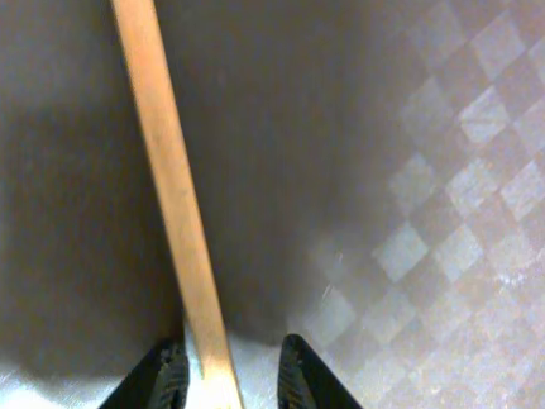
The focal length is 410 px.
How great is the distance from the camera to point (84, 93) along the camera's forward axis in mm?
79

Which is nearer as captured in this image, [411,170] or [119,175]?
[119,175]

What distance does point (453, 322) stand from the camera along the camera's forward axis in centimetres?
11.9

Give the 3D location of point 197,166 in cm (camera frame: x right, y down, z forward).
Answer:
(-1.6, -0.8, 8.9)

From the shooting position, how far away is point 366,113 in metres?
0.100

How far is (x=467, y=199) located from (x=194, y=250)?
0.237 ft

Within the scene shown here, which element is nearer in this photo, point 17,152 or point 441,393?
point 17,152

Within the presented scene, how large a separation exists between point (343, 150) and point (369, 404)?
0.070 m

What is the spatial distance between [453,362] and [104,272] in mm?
99

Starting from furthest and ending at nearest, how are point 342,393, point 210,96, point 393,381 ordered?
point 393,381, point 210,96, point 342,393

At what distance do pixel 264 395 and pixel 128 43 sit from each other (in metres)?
0.088

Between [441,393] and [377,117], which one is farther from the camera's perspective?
[441,393]

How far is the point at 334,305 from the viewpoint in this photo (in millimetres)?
106

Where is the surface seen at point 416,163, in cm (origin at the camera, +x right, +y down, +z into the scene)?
(3.5, -1.0, 10.6)

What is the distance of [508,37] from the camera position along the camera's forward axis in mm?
109

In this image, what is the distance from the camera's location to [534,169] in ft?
0.388

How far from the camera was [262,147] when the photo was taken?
0.305 ft

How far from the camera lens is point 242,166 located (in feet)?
0.302

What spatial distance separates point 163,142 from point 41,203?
2.8 cm

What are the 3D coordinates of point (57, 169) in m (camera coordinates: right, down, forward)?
(-0.044, -0.007, 0.079)

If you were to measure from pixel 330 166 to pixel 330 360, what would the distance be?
5.0 cm

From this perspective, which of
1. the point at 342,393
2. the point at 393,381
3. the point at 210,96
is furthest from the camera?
the point at 393,381

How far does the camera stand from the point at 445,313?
4.61 inches
